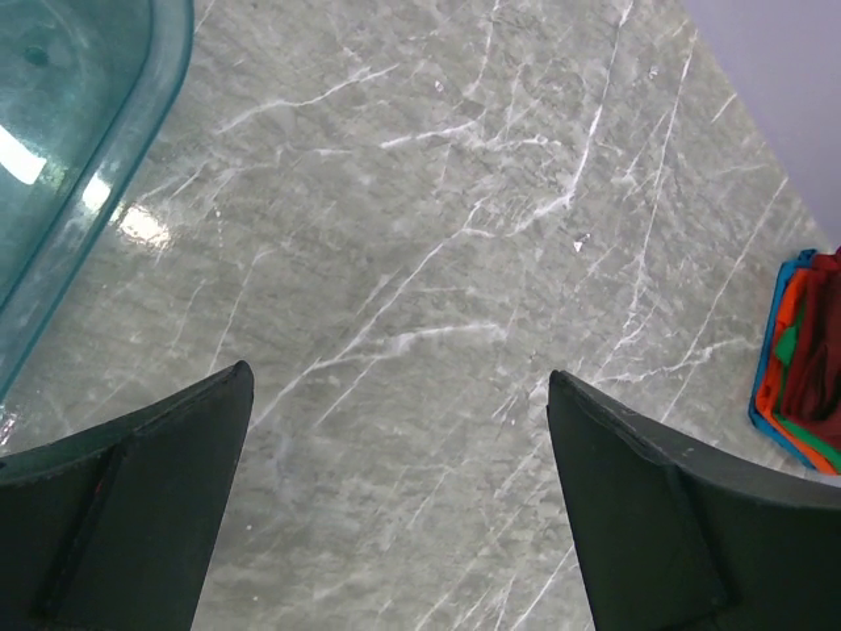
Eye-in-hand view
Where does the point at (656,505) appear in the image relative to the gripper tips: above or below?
below
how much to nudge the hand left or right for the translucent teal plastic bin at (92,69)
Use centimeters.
15.7 to the left
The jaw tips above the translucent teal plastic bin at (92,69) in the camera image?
no
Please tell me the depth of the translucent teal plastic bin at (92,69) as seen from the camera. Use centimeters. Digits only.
25.1
